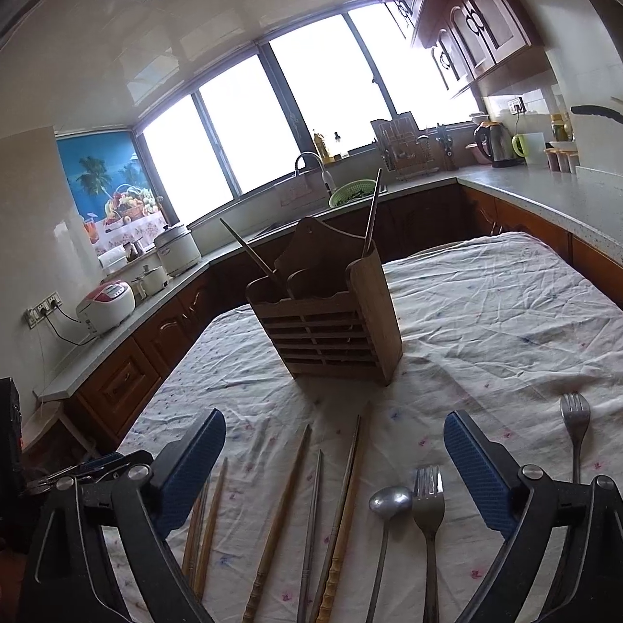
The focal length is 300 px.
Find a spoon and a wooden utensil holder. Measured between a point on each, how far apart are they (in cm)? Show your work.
Spoon: pixel (392, 500), depth ≈ 19.9 cm
Wooden utensil holder: pixel (336, 325), depth ≈ 30.8 cm
Gap across the image ≈ 14.3 cm
Depth gap = 30.8 − 19.9 = 10.9 cm
Distance = √(gap across the image² + depth gap²) = √(14.3² + 10.9²) = 18.0 cm
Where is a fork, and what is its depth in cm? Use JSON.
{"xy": [429, 491], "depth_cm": 19.2}
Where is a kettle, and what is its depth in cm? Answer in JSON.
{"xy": [493, 139], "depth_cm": 107.1}
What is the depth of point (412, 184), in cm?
131.2
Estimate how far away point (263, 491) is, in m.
0.250
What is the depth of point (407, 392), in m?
0.300
